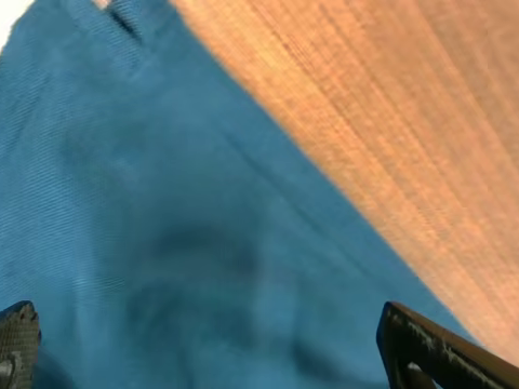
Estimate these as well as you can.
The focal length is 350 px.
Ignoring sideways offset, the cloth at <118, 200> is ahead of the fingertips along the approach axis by 0.060m.
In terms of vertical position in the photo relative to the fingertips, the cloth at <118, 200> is further up.
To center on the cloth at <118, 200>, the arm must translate left.
